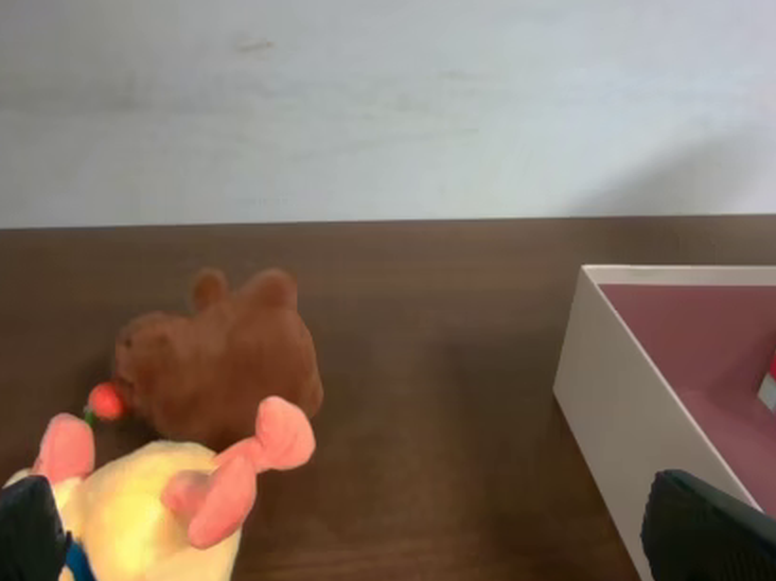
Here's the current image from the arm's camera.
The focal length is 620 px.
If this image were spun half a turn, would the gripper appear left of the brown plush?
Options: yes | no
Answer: yes
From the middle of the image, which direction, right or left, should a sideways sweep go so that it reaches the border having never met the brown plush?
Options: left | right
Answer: right
